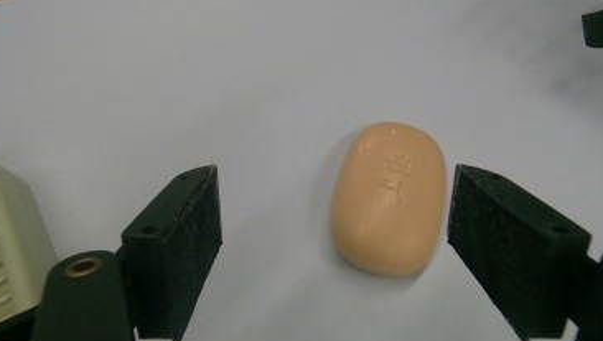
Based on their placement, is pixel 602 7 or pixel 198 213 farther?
pixel 602 7

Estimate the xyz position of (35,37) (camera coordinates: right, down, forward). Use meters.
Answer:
(-0.208, -0.104, 0.274)

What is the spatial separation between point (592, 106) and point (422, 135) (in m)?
0.15

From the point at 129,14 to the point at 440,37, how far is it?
25.7cm

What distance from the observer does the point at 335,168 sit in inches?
8.59

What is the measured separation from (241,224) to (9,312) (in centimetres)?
10.9

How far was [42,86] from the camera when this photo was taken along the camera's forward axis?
247mm

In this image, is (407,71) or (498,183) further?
(407,71)

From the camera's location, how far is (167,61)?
0.866 ft

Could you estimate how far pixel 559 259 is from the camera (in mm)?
68

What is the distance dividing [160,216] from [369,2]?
29.6 centimetres

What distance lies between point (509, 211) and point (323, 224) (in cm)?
12.7

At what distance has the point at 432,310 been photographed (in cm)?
17.6

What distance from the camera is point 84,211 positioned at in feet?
0.65

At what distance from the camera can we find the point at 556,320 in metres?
0.07

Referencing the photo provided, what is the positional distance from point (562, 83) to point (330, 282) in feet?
0.76

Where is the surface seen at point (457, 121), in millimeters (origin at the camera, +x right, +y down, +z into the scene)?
(105, -33, 241)

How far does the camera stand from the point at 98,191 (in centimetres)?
20.5

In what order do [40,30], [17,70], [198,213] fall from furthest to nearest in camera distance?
[40,30] > [17,70] > [198,213]

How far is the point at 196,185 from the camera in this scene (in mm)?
88

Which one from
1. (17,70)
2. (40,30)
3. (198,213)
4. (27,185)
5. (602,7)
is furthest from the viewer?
(602,7)

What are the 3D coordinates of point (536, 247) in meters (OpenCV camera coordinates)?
(0.046, 0.015, 0.071)
